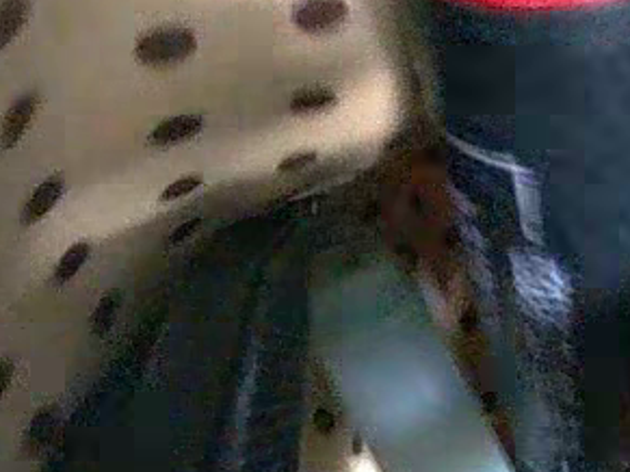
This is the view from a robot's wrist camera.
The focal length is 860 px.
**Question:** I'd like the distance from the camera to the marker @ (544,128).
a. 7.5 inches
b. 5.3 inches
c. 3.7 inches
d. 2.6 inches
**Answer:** d.

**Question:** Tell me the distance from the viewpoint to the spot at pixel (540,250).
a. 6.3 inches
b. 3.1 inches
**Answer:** b.

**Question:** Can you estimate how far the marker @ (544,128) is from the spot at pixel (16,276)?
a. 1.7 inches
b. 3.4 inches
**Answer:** a.

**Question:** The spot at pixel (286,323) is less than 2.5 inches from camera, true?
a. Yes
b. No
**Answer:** b.

